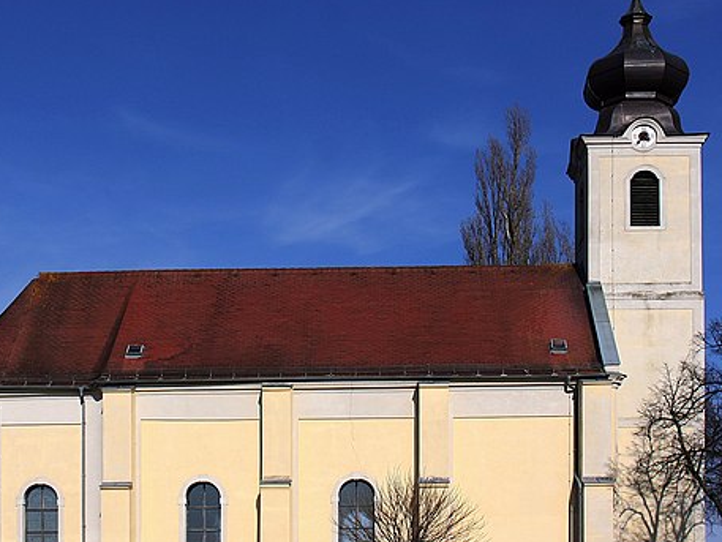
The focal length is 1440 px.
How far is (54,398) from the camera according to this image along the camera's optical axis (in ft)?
112

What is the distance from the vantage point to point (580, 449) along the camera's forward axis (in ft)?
107

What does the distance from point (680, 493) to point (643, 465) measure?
1063 mm

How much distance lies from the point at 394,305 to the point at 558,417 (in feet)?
17.0

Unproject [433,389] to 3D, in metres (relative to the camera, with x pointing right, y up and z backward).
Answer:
(1.68, -2.73, -33.22)

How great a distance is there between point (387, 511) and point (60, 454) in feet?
26.0

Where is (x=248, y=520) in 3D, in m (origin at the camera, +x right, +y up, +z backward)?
(-2.59, -5.75, -33.12)

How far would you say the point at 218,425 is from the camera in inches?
1325

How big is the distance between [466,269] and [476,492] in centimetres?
638

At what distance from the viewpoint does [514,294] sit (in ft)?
117

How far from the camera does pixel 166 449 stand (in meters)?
33.6

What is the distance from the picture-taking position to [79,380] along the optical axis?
3405 centimetres

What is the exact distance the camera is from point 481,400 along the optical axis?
109 ft

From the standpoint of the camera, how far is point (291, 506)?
3291 centimetres

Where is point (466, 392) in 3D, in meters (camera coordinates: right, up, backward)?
(2.45, -2.82, -33.32)

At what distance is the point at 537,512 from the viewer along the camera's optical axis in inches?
1288

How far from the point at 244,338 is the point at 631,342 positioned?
9.36 m

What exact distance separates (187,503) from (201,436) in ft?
5.14
